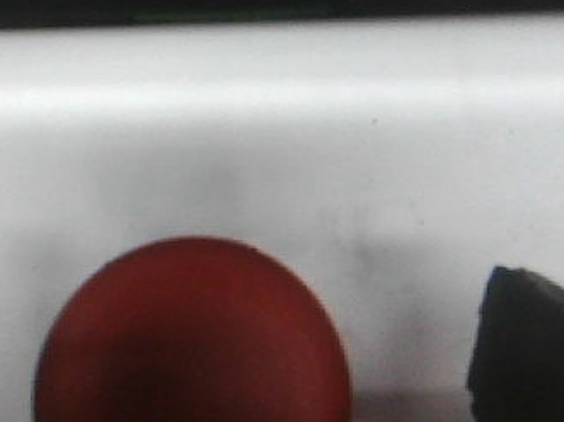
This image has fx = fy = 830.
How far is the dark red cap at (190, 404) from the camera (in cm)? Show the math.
Real size ≈ 4.4 cm
Edges: (33, 404), (351, 404)
Size in the image = 351 − 33 = 318 px
Depth = focal length × real size ÷ size in the image = 830 × 4.4 ÷ 318 = 11.5 cm
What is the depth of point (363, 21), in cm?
19.5
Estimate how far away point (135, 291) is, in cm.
11.7
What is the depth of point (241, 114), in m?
0.189
